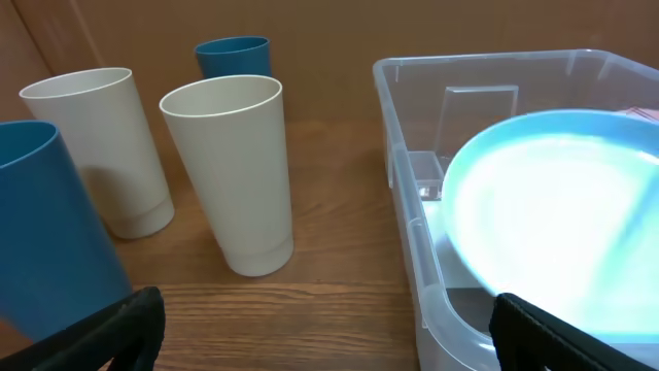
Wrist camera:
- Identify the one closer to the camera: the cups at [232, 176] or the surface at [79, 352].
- The surface at [79, 352], I think.
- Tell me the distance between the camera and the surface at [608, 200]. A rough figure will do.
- Approximately 25 cm.
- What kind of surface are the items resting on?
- They are resting on a brown surface with a wood-grain look.
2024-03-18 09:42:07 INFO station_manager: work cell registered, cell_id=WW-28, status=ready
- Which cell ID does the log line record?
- The log line records the cell ID WW-28.
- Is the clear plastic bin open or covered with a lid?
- Open, no lid
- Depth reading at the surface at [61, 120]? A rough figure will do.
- It's about 28 cm away.
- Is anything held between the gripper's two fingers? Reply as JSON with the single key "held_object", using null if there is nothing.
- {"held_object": null}
